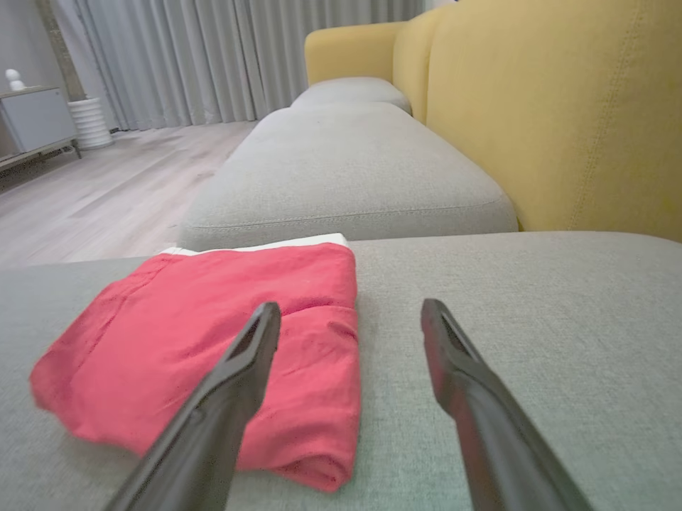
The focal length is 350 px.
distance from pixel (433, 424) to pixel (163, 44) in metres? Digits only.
3.914

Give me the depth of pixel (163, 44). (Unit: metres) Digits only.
3.176

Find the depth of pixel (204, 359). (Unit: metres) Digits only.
0.174

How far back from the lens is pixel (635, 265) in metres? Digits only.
0.302

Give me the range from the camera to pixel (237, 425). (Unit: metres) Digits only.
0.072

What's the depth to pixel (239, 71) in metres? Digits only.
3.266

